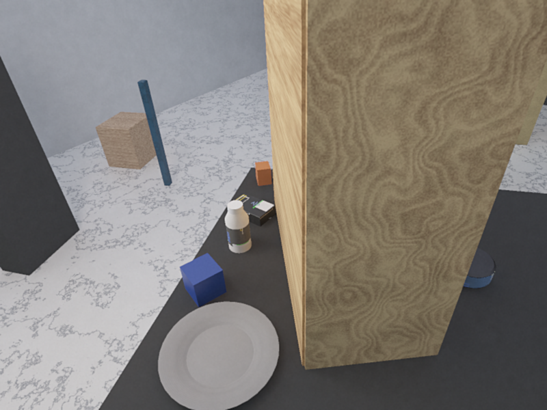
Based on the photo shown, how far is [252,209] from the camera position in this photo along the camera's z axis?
82.2 centimetres

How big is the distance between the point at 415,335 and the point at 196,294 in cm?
35.0

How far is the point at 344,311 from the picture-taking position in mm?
460

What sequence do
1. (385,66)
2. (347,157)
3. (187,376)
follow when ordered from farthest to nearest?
(187,376) → (347,157) → (385,66)

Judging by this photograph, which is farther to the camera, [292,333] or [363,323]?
[292,333]

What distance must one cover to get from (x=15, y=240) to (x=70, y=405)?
0.797 meters

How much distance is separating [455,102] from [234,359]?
0.452 metres

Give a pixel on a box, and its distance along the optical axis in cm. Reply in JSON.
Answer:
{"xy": [257, 209], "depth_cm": 82.1}

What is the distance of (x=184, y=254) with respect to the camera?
1.733 meters

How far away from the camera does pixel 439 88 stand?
30.3 centimetres

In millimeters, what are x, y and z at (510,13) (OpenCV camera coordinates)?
(181, -146, 274)

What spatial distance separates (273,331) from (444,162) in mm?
367

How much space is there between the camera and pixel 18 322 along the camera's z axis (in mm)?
1449

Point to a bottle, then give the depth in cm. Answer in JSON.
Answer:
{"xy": [238, 227], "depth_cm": 70.6}

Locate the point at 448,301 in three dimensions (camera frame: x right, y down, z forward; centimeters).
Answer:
(22.9, 12.6, 46.8)

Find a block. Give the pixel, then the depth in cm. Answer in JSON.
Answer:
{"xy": [263, 173], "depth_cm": 93.7}

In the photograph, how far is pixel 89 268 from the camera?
1687 mm

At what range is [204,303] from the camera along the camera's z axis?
2.091ft

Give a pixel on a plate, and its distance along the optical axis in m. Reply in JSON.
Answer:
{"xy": [218, 356], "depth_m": 0.549}

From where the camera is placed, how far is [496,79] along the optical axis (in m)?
0.303
